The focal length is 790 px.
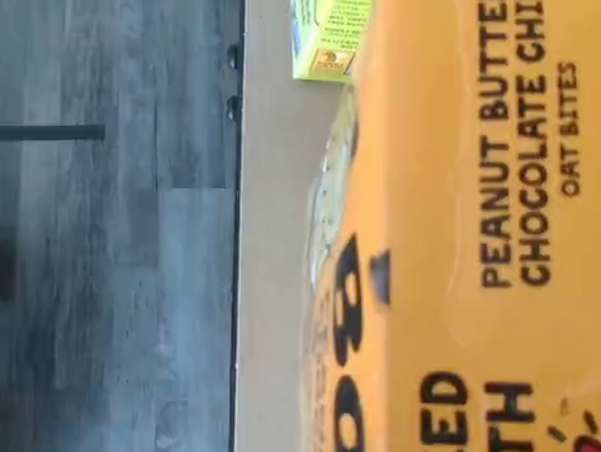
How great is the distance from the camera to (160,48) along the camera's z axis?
3.378ft

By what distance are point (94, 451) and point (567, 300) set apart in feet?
2.93

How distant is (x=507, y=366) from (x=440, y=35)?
0.164 feet

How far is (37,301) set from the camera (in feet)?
3.13

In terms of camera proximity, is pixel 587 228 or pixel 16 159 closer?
pixel 587 228

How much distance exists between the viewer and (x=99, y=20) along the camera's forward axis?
1032 mm

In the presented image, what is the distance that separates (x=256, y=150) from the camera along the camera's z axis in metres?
0.27

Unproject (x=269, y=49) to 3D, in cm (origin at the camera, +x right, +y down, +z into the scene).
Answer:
(-1.1, -6.1, 27.9)

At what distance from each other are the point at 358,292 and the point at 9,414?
901 mm

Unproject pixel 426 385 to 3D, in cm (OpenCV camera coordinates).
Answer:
(1.8, 2.2, 11.3)

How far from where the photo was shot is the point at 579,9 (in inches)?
4.89

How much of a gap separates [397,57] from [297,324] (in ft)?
0.49

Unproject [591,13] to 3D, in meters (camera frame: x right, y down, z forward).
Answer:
(0.043, -0.032, 0.124)

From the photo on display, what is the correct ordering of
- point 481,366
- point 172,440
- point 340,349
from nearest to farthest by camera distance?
point 481,366 < point 340,349 < point 172,440

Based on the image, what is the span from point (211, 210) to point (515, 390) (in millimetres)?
893

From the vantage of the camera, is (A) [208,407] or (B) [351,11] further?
(A) [208,407]

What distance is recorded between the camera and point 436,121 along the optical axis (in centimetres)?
12.1

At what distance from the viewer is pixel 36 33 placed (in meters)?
1.02

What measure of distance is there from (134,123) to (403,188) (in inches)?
36.42

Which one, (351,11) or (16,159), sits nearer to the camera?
(351,11)

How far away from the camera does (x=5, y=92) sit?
100.5 centimetres

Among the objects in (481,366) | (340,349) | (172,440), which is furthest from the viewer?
(172,440)

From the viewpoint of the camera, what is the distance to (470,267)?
11.6 cm
